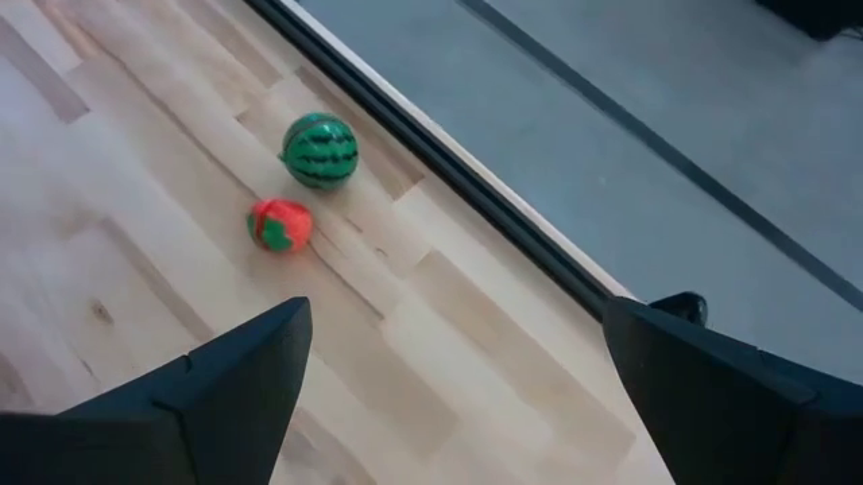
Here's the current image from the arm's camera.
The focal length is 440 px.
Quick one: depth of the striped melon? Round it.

Around 35cm.

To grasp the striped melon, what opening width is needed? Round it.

Around 6cm.

